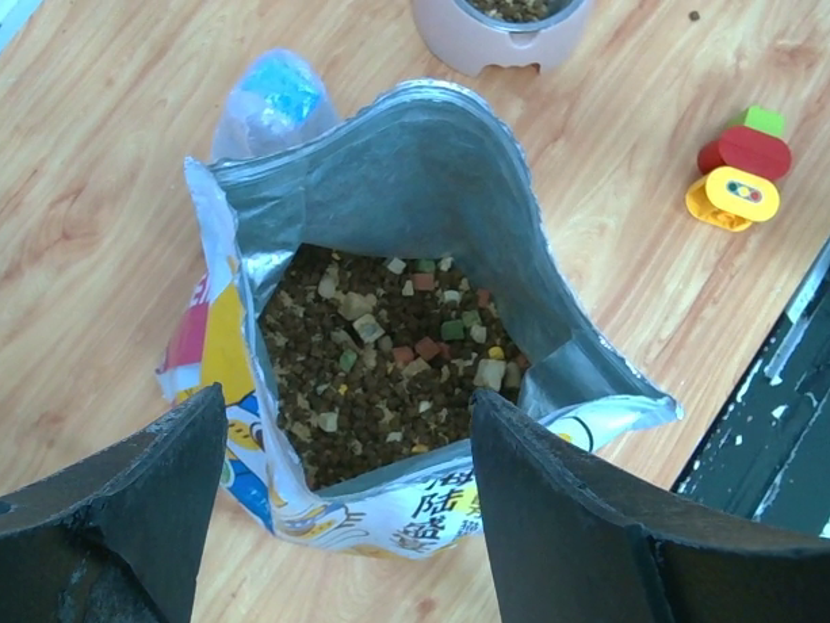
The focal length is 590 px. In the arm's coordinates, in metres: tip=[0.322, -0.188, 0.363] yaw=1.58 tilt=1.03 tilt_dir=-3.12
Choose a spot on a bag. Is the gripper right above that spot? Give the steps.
Bag: at (404, 186)
Going straight down, the gripper lands at: (356, 407)
Error right in the picture ≈ 0.025 m
Error up in the picture ≈ 0.117 m
Picture right, in the arm's axes = (cos(yaw), sin(yaw)) = (cos(1.58), sin(1.58)) = (-0.009, 1.000)
Picture up, in the arm's axes = (-sin(yaw), cos(yaw)) = (-1.000, -0.009)
Move = error right * picture right + error up * picture up = 0.025 * (-0.009, 1.000) + 0.117 * (-1.000, -0.009) = (-0.117, 0.024) m
New position = tip + move = (0.322, -0.188) + (-0.117, 0.024) = (0.205, -0.164) m
Length of the move = sqrt((-0.117)^2 + 0.024^2) = 0.119 m
Lined up (within 0.02 m)? 0.119 >= 0.02, so no
